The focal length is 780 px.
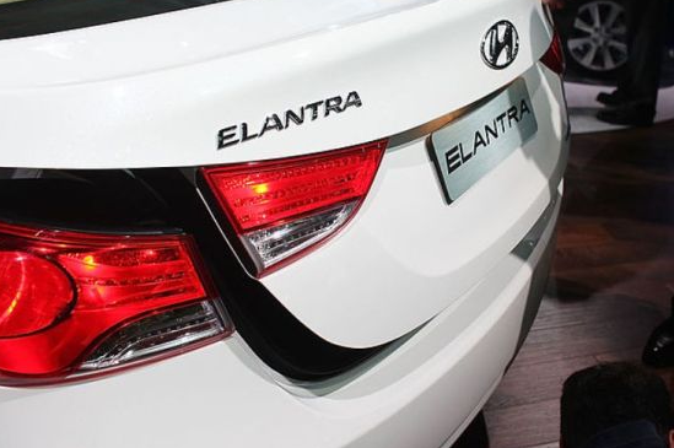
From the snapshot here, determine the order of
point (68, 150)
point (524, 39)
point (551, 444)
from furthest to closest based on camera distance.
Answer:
point (551, 444)
point (524, 39)
point (68, 150)

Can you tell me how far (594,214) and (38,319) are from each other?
2415 mm

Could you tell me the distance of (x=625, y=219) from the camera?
2.86 m

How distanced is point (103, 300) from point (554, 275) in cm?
188

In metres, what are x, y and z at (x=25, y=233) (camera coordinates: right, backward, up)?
(-0.32, -0.85, -0.01)

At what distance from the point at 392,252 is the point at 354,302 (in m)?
0.09

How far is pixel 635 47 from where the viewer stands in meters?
3.80

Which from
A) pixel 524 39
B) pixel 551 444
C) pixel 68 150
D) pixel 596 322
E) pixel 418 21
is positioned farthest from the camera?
pixel 596 322

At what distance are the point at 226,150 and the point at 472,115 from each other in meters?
0.43

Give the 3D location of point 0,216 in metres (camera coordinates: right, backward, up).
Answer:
(-0.35, -0.85, 0.01)

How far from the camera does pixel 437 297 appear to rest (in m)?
1.10

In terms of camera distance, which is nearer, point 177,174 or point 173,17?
point 177,174

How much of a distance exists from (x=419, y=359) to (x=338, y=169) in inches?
12.3

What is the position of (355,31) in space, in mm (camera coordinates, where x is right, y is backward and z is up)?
(24, -1001, 248)

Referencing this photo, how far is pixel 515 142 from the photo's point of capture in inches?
50.5

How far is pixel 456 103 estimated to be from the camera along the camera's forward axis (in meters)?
1.08

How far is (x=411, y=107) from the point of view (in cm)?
102

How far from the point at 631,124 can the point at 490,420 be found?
2391 mm

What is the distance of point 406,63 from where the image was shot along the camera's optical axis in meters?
1.02

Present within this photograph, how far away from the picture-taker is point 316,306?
95 cm

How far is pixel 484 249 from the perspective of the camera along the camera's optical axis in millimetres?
1172

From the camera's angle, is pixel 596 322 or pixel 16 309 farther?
pixel 596 322

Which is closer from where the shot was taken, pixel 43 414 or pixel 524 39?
pixel 43 414
